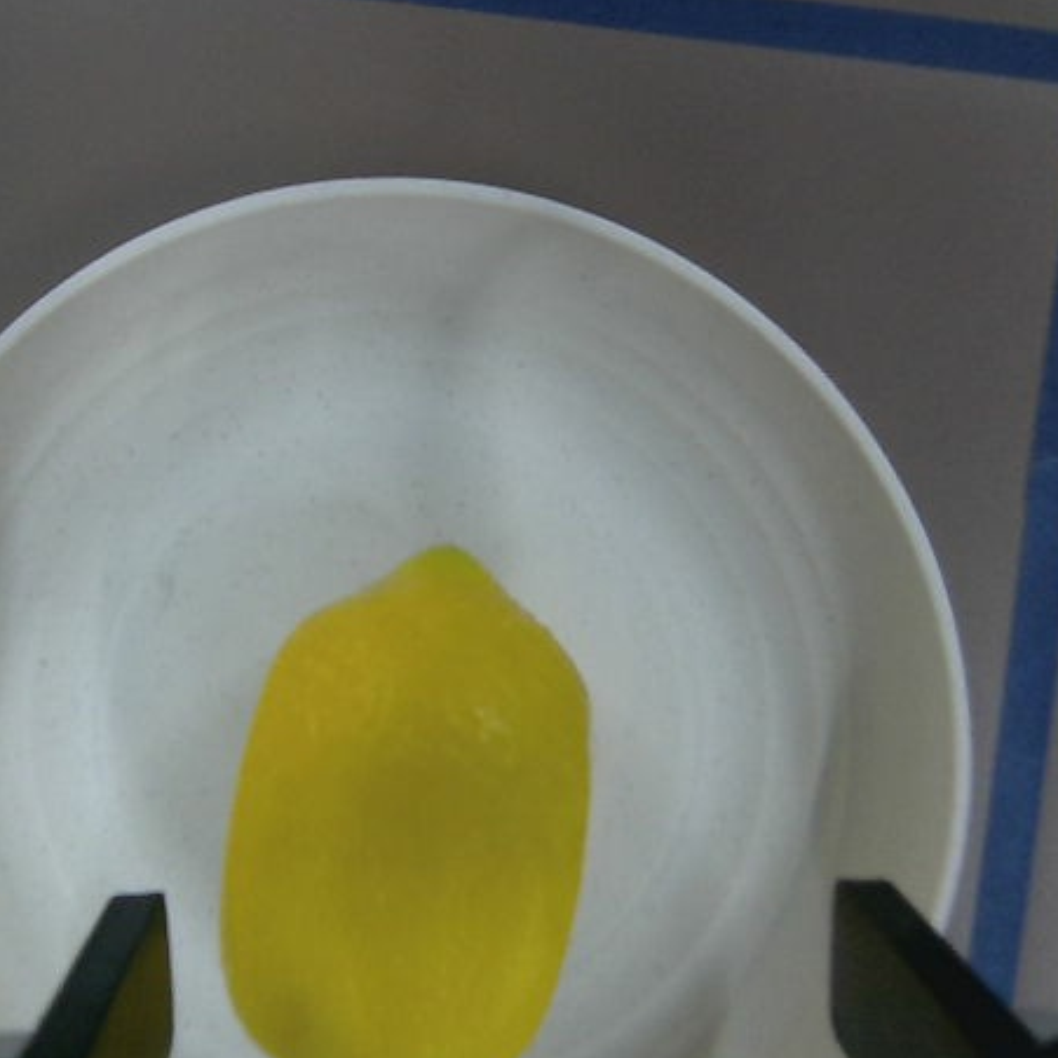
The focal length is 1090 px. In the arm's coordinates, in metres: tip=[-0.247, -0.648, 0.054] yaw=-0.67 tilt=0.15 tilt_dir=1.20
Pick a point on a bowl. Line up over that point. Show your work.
Bowl: pixel (301, 388)
Spot straight below the gripper: (493, 911)
Error right in the picture ≈ -0.034 m
Error up in the picture ≈ 0.084 m
Picture right, in the arm's axes = (cos(yaw), sin(yaw)) = (cos(-0.67), sin(-0.67)) = (0.784, -0.621)
Picture up, in the arm's axes = (-sin(yaw), cos(yaw)) = (0.621, 0.784)
Move = error right * picture right + error up * picture up = -0.034 * (0.784, -0.621) + 0.084 * (0.621, 0.784) = (0.026, 0.087) m
Goal = tip + move = (-0.247, -0.648) + (0.026, 0.087) = (-0.221, -0.561) m
Length of the move = sqrt(0.026^2 + 0.087^2) = 0.091 m
Lined up before the move (within 0.02 m)? 0.091 >= 0.02, so no
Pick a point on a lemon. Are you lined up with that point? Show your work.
Lemon: pixel (404, 848)
Spot straight below the gripper: (493, 911)
Error right in the picture ≈ -0.013 m
Error up in the picture ≈ 0.010 m
Picture right, in the arm's axes = (cos(yaw), sin(yaw)) = (cos(-0.67), sin(-0.67)) = (0.784, -0.621)
Picture up, in the arm's axes = (-sin(yaw), cos(yaw)) = (0.621, 0.784)
Move = error right * picture right + error up * picture up = -0.013 * (0.784, -0.621) + 0.010 * (0.621, 0.784) = (-0.004, 0.016) m
Goal = tip + move = (-0.247, -0.648) + (-0.004, 0.016) = (-0.251, -0.632) m
Length of the move = sqrt((-0.004)^2 + 0.016^2) = 0.016 m
Lined up (within 0.02 m)? 0.016 < 0.02, so yes
